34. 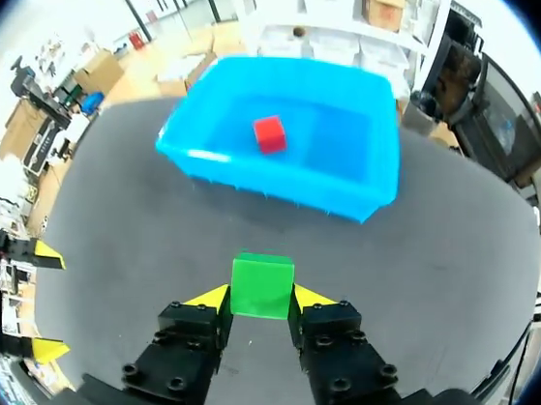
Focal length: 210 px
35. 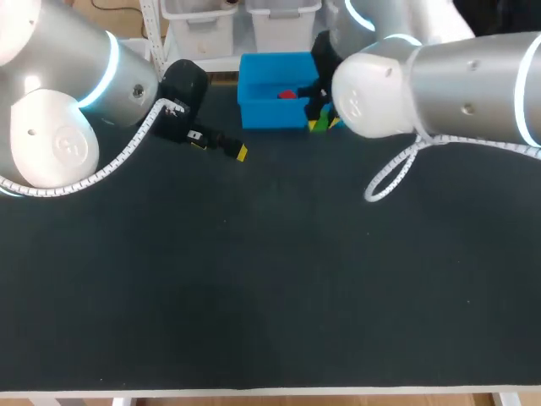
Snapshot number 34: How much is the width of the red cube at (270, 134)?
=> 3.2 centimeters
